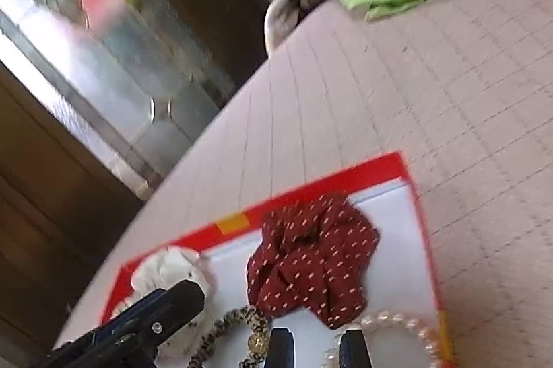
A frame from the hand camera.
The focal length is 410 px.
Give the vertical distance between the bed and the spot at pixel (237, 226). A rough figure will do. Its height is 1 inch.
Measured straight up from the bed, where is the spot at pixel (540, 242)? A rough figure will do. It's 0 inches up.
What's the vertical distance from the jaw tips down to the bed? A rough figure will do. The tips are 3 inches up.
